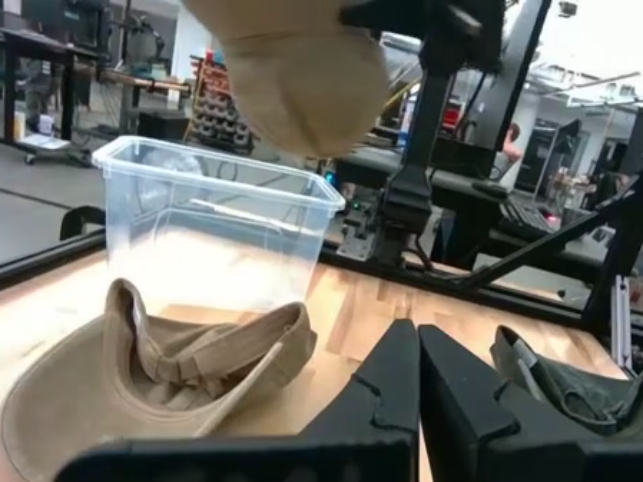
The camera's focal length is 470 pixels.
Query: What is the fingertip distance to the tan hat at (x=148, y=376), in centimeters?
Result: approx 30.0 cm
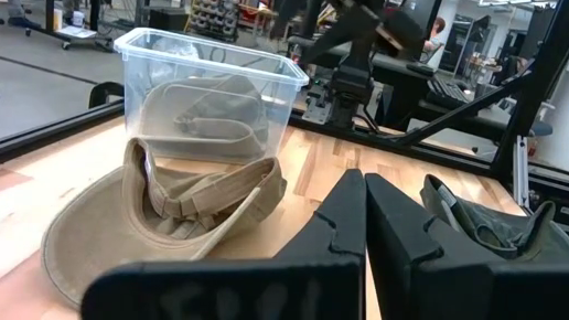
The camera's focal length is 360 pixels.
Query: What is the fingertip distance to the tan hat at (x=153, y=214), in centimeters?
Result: approx 30.1 cm
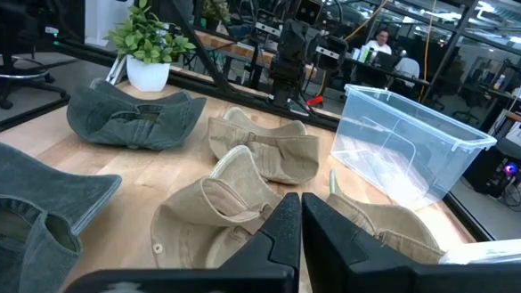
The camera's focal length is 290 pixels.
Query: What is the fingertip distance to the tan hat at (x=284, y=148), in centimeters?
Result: approx 41.9 cm
